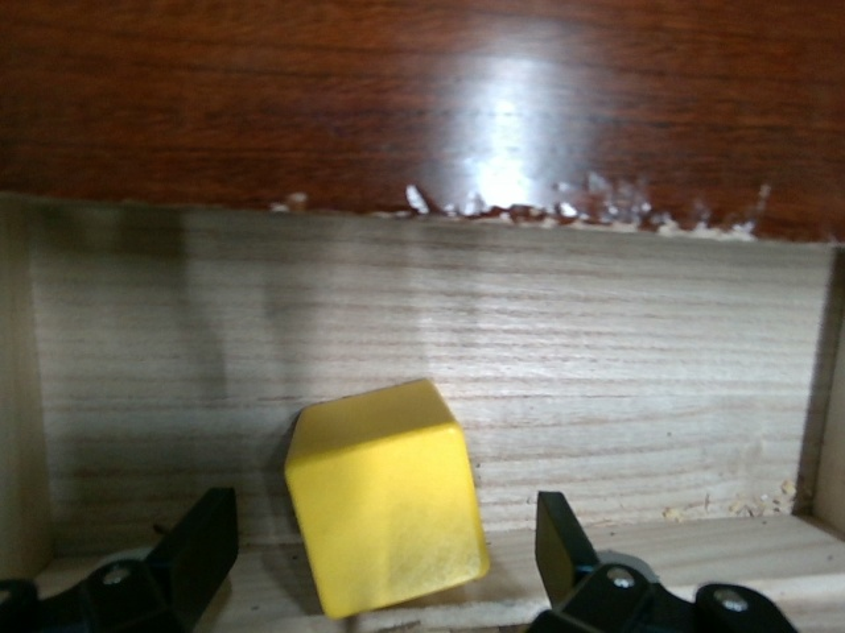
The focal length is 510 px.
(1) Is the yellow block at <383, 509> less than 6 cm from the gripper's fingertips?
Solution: yes
